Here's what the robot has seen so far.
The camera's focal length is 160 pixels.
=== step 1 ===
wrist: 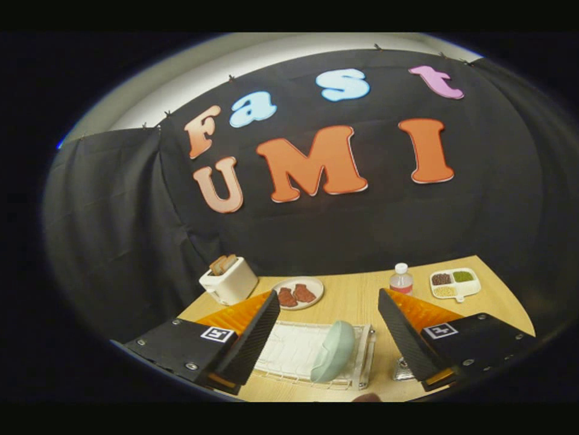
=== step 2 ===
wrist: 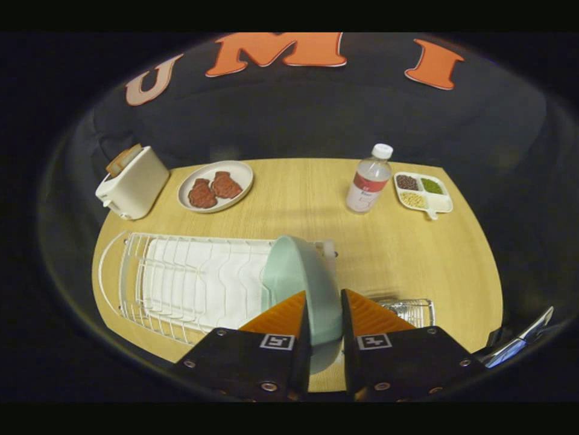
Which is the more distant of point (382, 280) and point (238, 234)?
Point (238, 234)

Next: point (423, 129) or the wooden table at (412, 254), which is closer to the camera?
The wooden table at (412, 254)

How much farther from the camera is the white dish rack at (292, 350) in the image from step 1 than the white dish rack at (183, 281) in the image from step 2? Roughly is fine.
7 cm

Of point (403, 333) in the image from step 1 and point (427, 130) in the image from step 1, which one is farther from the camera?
Point (427, 130) in the image from step 1

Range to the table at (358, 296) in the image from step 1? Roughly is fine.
48 cm

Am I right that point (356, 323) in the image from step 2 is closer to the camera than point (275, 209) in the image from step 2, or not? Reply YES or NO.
YES

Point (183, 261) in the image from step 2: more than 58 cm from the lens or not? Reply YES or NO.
NO

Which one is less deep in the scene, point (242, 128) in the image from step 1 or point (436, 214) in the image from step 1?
Point (436, 214) in the image from step 1

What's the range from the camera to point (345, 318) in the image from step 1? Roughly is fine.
41 cm

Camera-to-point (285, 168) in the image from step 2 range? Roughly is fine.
43 cm

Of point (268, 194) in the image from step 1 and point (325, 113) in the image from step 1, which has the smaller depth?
Point (325, 113) in the image from step 1

